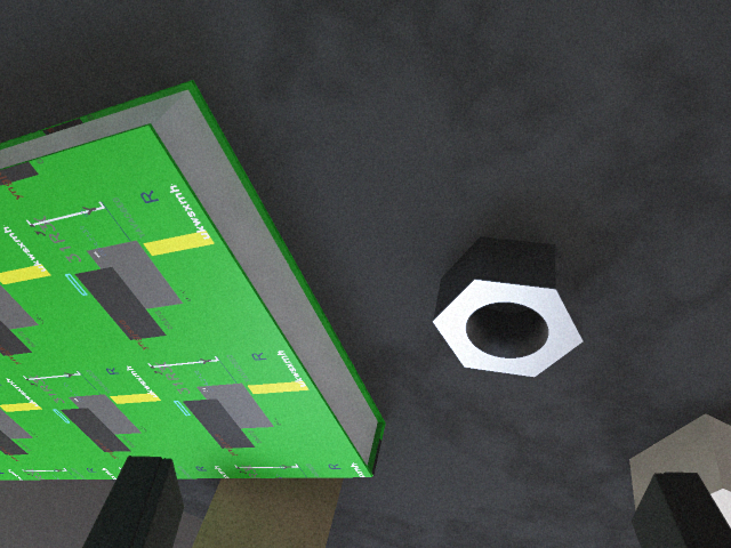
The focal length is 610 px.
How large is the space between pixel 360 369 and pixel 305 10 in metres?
0.116

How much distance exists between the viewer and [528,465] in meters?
0.219

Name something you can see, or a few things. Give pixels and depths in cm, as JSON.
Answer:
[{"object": "nut", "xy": [503, 331], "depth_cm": 16.6}, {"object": "book", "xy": [161, 311], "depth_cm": 16.8}]

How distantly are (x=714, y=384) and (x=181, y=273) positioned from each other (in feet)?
0.495

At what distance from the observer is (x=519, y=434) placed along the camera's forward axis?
0.681 ft

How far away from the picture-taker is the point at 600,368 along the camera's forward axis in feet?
0.585

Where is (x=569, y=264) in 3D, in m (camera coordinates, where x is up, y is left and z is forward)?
(0.002, -0.052, 0.156)

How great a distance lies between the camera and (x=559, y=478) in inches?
8.66

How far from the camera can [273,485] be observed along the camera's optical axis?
238 millimetres

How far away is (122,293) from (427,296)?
85mm

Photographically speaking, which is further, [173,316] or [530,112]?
[173,316]

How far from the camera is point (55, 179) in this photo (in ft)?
0.471

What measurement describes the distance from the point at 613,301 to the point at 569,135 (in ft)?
0.169

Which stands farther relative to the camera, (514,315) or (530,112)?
(514,315)

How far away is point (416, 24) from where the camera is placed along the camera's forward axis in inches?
4.89

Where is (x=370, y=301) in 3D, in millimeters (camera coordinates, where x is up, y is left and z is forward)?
(-8, -2, 180)

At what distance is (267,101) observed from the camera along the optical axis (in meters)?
0.143

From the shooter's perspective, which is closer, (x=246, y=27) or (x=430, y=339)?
(x=246, y=27)
